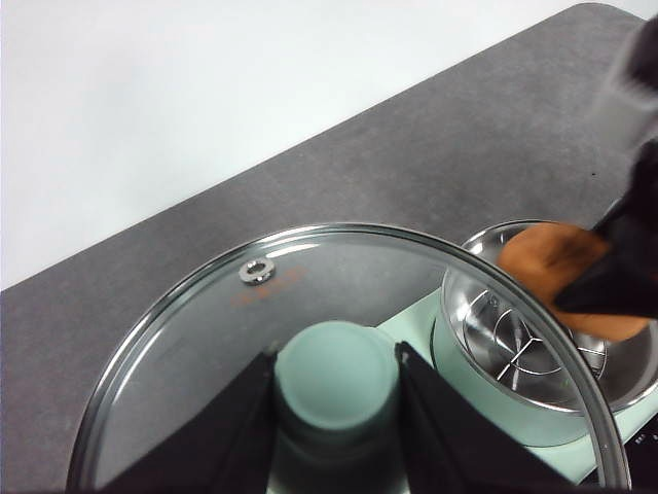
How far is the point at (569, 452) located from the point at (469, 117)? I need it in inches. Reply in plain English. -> The straight-line distance between the point at (569, 452) and the point at (469, 117) is 18.4 in.
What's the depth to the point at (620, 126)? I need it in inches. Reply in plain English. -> Along the camera's viewing axis, the point at (620, 126) is 9.1 in out.
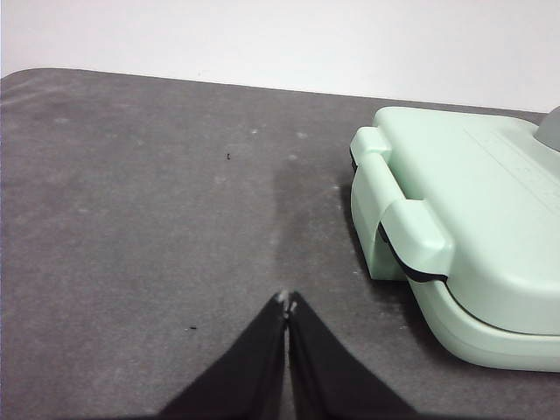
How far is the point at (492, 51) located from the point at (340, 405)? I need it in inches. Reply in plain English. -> The straight-line distance between the point at (492, 51) and the point at (340, 405) is 30.3 in.
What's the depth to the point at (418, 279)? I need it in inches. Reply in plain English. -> Along the camera's viewing axis, the point at (418, 279) is 9.1 in out.
